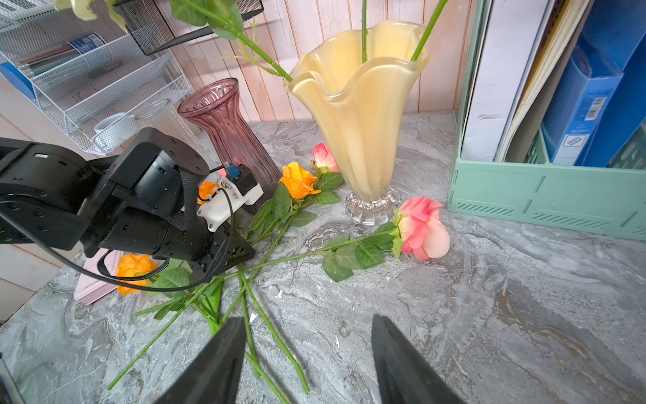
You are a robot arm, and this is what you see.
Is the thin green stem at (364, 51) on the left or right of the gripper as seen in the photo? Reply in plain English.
Relative to the end effector, the thin green stem at (364, 51) falls on the right.
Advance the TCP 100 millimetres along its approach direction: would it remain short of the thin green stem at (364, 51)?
Yes
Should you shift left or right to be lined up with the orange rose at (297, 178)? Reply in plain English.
The lateral correction needed for the orange rose at (297, 178) is to the left.
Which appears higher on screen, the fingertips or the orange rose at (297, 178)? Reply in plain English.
The orange rose at (297, 178) is higher in the picture.
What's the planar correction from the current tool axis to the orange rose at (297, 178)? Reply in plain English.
The sideways and vertical offset from the gripper's axis to the orange rose at (297, 178) is 2.6 centimetres left and 5.8 centimetres down.
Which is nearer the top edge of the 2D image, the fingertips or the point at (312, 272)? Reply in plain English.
The point at (312, 272) is closer to the top edge than the fingertips.
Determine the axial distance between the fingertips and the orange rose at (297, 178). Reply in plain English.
The fingertips would draw level with the orange rose at (297, 178) after a forward move of 30.4 centimetres.
